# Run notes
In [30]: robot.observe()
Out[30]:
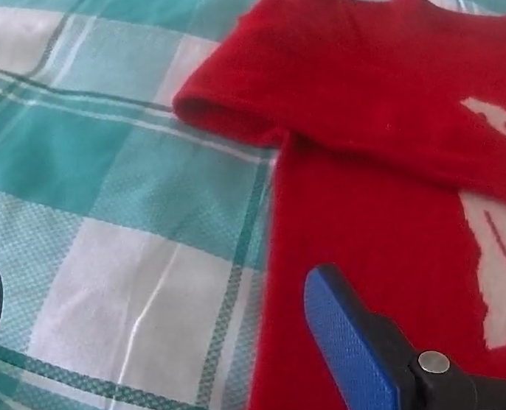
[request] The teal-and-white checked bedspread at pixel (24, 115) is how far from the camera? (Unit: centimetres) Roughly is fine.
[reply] 24 centimeters.
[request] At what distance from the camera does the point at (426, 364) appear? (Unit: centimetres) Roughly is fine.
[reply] 8 centimeters.
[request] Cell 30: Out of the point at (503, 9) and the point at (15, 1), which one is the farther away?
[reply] The point at (503, 9).
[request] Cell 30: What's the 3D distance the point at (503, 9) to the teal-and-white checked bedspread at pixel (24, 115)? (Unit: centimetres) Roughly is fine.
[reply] 49 centimeters.
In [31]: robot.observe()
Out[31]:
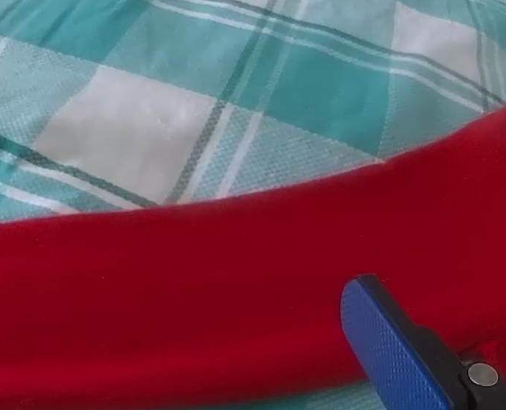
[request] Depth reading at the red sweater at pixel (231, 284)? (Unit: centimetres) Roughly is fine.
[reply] 19 centimeters.
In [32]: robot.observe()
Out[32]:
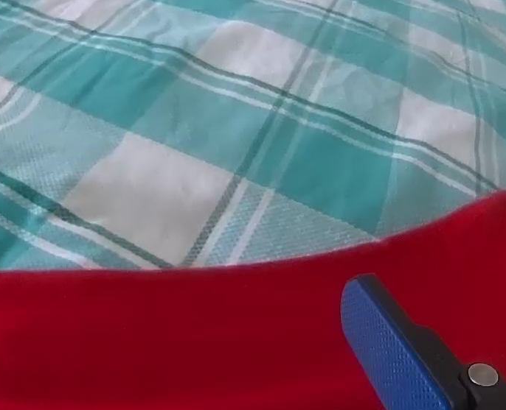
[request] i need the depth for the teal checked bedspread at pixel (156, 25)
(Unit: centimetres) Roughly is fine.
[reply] 36 centimeters.
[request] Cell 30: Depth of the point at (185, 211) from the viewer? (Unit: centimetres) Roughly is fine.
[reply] 23 centimeters.
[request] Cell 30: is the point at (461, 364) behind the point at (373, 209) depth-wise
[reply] No.
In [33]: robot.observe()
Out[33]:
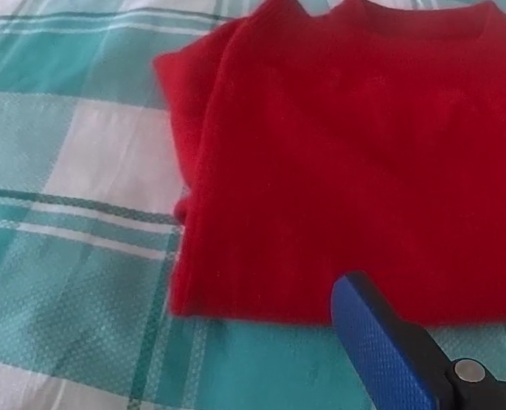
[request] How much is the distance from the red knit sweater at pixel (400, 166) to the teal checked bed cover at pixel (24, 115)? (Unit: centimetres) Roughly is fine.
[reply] 22 centimeters.
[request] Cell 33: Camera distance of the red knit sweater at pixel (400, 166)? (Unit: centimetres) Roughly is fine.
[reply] 24 centimeters.
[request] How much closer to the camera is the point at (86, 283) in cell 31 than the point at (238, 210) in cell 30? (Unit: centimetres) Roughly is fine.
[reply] 5 centimeters.
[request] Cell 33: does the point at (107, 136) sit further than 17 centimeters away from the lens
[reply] Yes.
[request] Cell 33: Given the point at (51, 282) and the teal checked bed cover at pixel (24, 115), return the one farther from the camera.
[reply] The teal checked bed cover at pixel (24, 115).
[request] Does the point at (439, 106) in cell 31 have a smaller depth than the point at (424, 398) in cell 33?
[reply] No.
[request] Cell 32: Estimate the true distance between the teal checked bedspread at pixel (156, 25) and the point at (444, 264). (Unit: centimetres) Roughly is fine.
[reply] 30 centimeters.
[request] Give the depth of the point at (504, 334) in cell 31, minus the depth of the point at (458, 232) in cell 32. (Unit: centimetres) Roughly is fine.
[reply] -9 centimeters.
